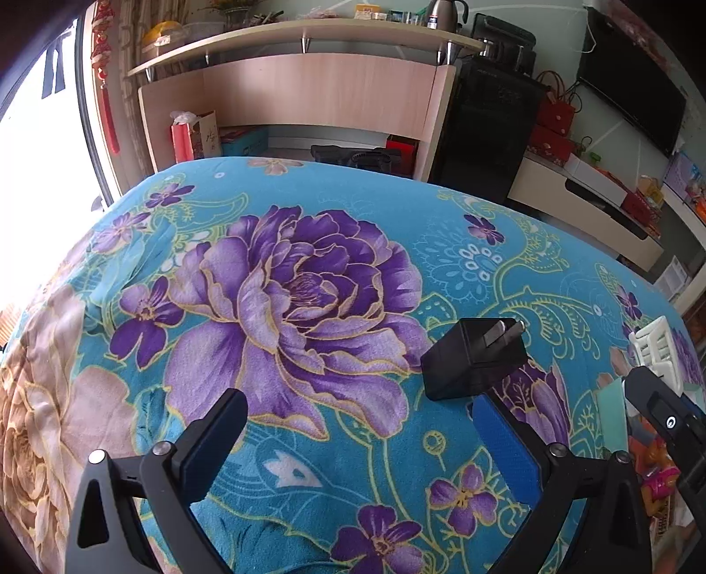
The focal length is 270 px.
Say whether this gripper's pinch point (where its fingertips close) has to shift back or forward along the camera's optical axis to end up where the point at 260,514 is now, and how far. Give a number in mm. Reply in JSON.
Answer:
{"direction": "back", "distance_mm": 32}

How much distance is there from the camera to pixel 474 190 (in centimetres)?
106.0

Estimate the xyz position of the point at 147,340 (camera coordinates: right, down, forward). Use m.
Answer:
(-0.143, 0.019, 0.143)

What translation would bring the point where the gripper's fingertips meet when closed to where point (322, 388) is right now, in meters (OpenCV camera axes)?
(-0.020, 0.008, 0.015)

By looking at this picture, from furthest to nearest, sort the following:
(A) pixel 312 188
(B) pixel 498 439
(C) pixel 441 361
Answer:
1. (A) pixel 312 188
2. (C) pixel 441 361
3. (B) pixel 498 439

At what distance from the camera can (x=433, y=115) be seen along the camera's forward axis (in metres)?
0.71

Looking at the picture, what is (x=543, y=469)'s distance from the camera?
0.06 meters

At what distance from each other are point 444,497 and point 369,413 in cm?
6.4

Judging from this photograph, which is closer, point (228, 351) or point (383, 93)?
point (228, 351)

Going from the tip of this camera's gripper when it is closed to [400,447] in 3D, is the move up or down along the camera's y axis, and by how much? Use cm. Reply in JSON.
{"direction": "down", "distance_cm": 3.7}

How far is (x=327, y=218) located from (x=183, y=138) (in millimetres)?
1153

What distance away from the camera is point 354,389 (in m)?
0.15

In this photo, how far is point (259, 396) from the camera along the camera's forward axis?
0.453ft

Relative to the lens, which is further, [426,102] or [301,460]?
[426,102]

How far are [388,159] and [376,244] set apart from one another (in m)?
0.79

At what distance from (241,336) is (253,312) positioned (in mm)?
18

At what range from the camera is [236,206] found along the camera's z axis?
241 millimetres

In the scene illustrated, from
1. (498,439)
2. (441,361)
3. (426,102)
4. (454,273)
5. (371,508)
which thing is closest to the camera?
(498,439)

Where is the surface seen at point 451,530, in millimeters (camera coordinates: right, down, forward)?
(48, 113, 100)

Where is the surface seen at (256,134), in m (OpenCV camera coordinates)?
(-0.565, -0.985, 1.197)

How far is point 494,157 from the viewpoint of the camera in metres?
0.91

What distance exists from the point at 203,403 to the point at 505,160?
1.27 metres

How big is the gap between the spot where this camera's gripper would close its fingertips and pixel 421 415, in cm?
4.4

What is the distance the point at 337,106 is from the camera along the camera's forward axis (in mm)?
1014

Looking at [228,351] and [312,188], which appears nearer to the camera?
[228,351]

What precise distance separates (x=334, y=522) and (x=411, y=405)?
3.03 inches

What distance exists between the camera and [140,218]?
0.22 metres
